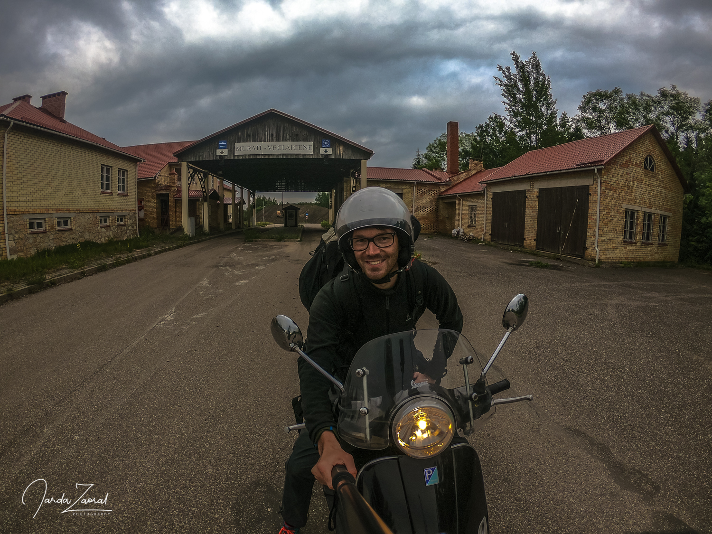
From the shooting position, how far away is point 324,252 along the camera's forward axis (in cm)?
273

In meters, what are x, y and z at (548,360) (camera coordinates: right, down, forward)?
(2.37, 1.16, 5.11)

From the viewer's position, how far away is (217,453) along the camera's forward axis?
9.88ft

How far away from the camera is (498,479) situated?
2742 millimetres

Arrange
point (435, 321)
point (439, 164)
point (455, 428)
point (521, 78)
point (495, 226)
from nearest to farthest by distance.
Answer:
point (455, 428) < point (435, 321) < point (495, 226) < point (521, 78) < point (439, 164)

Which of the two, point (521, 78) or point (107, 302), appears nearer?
point (107, 302)

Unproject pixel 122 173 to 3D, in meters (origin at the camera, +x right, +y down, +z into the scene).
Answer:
(-11.81, -4.71, 21.05)

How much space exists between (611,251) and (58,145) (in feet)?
70.1

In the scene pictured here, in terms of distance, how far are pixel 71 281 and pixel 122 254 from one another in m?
4.84

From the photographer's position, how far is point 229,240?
72.3 ft

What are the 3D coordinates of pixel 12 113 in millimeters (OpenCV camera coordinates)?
(-11613, -5185, 14055)

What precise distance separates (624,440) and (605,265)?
1391 cm

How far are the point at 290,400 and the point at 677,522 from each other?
292cm

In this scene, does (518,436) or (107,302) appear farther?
(107,302)

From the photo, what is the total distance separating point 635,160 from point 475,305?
41.5 ft

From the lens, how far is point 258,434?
3285mm

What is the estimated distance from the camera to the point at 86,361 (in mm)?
4895

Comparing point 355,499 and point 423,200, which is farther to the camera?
point 423,200

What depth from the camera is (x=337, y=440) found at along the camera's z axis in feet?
5.18

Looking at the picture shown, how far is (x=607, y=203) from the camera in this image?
1529cm

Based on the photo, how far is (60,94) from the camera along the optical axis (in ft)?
63.4

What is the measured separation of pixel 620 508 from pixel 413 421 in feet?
6.66

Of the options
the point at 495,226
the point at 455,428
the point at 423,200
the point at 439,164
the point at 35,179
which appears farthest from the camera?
the point at 439,164
